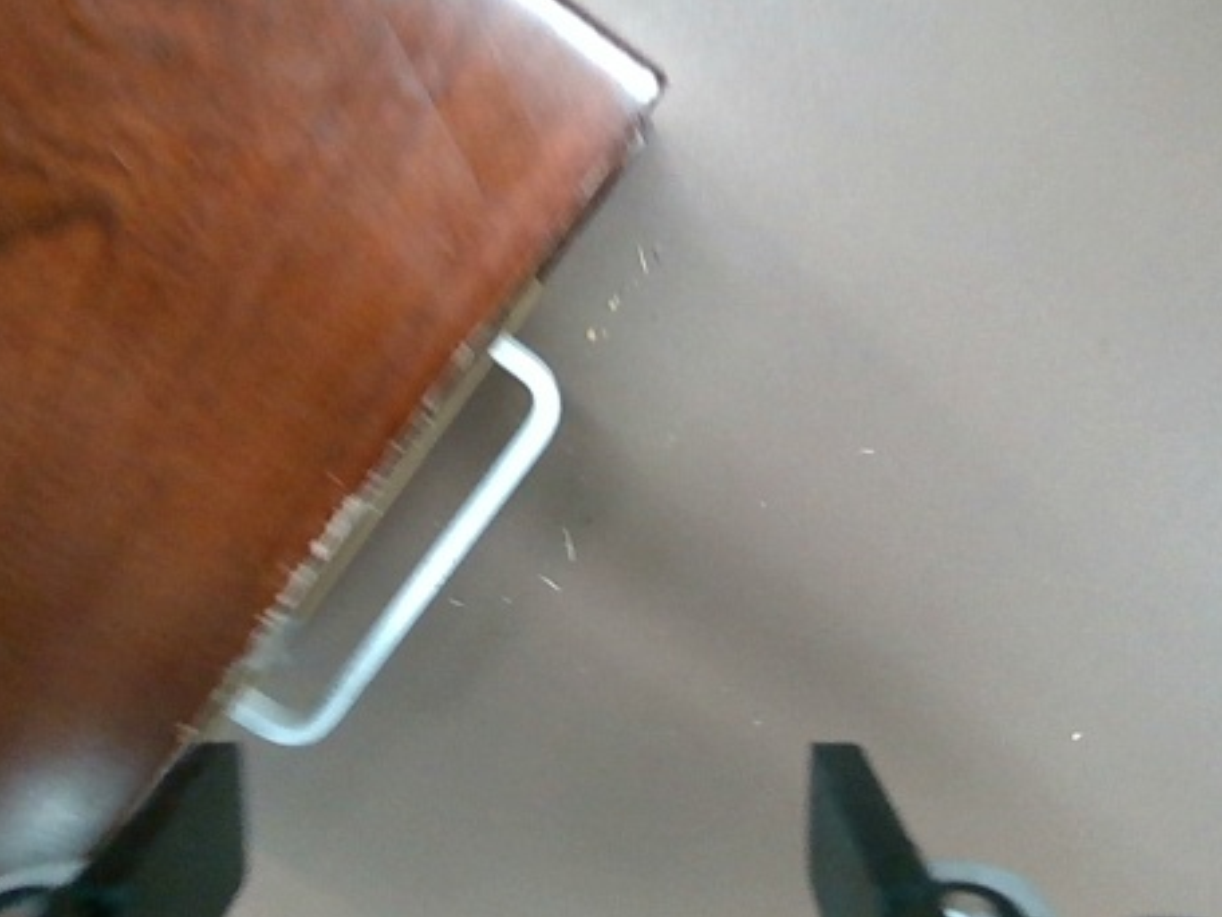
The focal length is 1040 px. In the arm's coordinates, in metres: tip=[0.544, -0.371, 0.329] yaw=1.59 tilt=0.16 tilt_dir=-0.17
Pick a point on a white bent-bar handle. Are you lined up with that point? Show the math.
White bent-bar handle: at (277, 722)
Going straight down, the gripper lands at: (591, 353)
Offset right in the picture ≈ -0.117 m
Offset up in the picture ≈ -0.113 m
Picture right, in the arm's axes = (cos(yaw), sin(yaw)) = (cos(1.59), sin(1.59)) = (-0.019, 1.000)
Picture up, in the arm's axes = (-sin(yaw), cos(yaw)) = (-1.000, -0.019)
Move = offset right * picture right + offset up * picture up = -0.117 * (-0.019, 1.000) + (-0.113) * (-1.000, -0.019) = (0.115, -0.115) m
Target = tip + move = (0.544, -0.371) + (0.115, -0.115) = (0.659, -0.486) m
Length of the move = sqrt(0.115^2 + (-0.115)^2) = 0.163 m
Lined up (within 0.02 m)? 0.163 >= 0.02, so no
